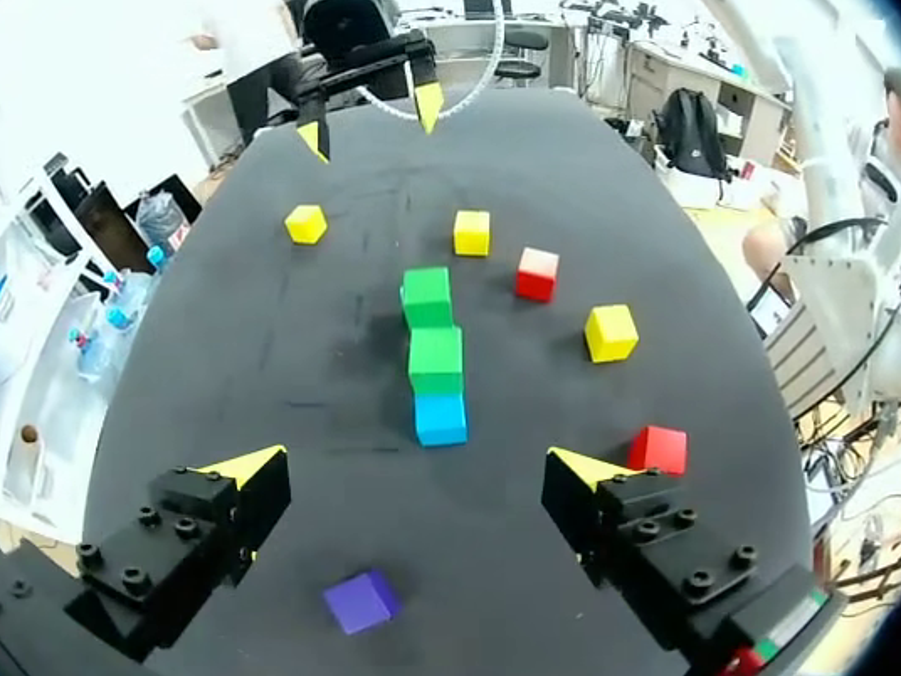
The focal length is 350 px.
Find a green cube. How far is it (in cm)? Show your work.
Pixel: (434, 345)
Endpoints: (436, 328), (436, 394)
Size in pixels = 394 - 328 = 66 px
Physical size ~ 3.8 cm
Distance = focal length * physical size / size in pixels = 350 * 3.8 / 66 = 20.2 cm
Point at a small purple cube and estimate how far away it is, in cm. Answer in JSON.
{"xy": [362, 602], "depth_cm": 14.6}
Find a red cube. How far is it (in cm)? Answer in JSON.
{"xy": [538, 266], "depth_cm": 26.3}
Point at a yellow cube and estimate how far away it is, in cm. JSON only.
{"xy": [609, 328], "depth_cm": 22.2}
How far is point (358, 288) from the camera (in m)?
0.319
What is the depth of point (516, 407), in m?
0.232
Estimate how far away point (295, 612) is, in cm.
16.4
